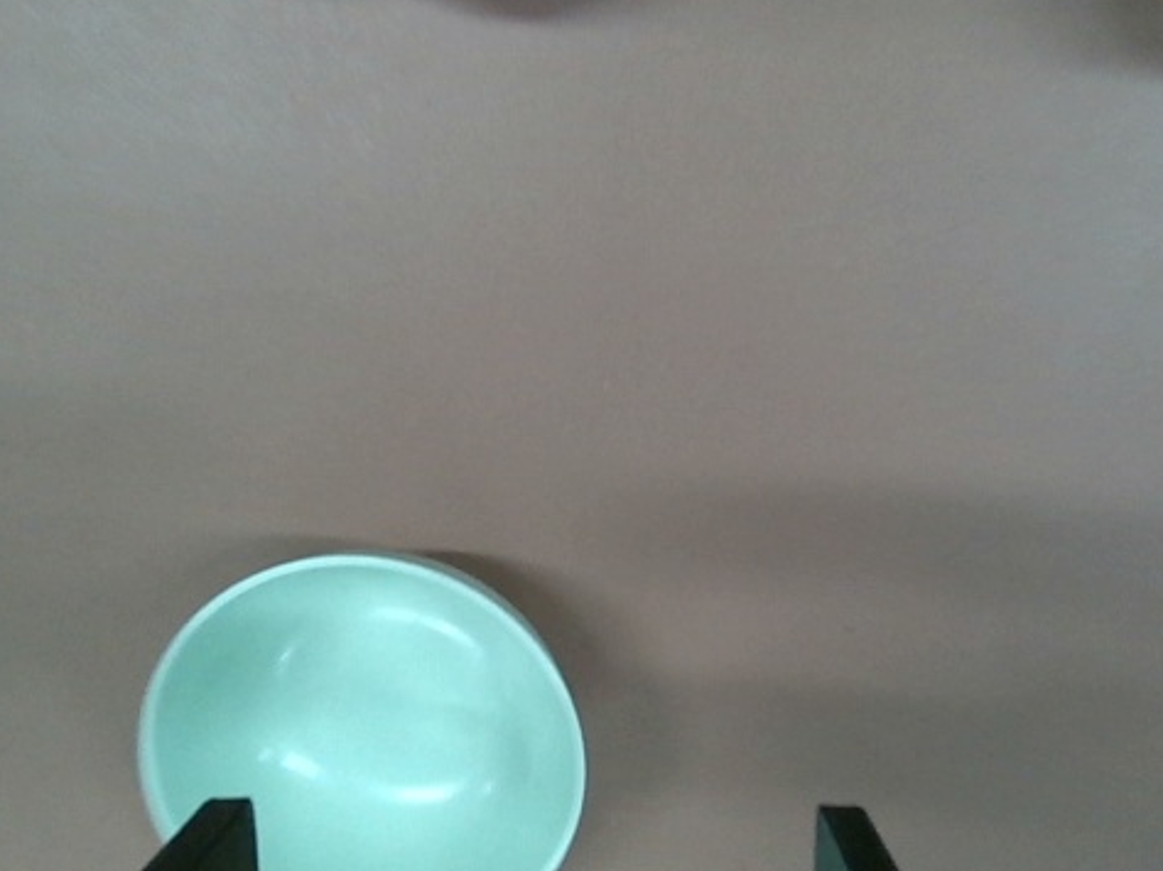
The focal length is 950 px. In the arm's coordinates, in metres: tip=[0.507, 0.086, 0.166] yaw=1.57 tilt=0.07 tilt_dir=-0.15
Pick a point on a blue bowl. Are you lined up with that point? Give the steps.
Blue bowl: pixel (364, 695)
Going straight down, the gripper lands at: (575, 567)
Error right in the image: about -0.073 m
Error up in the image: about -0.044 m
Image right, in the arm's axes = (cos(yaw), sin(yaw)) = (cos(1.57), sin(1.57)) = (0.001, 1.000)
Image up, in the arm's axes = (-sin(yaw), cos(yaw)) = (-1.000, 0.001)
Move = error right * image right + error up * image up = -0.073 * (0.001, 1.000) + (-0.044) * (-1.000, 0.001) = (0.044, -0.073) m
New position = tip + move = (0.507, 0.086) + (0.044, -0.073) = (0.551, 0.013) m
Distance to move = sqrt(0.044^2 + (-0.073)^2) = 0.085 m
Lined up (within 0.02 m)? 0.085 >= 0.02, so no
